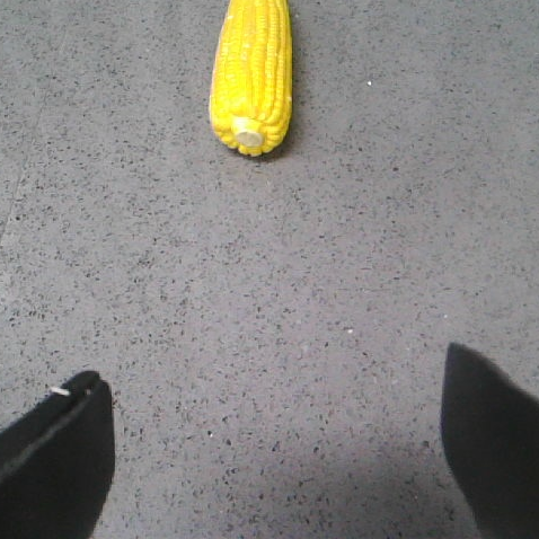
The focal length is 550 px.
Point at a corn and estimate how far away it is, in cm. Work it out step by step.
Position in the image: (249, 99)
Edges: (212, 76), (291, 76)
Size in the image = 291 - 212 = 79 px
Real size ~ 5.0 cm
Distance = focal length * real size / size in the image = 550 * 5.0 / 79 = 34.8 cm
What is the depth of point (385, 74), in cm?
40.9
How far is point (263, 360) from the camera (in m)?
0.29
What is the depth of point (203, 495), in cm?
25.5
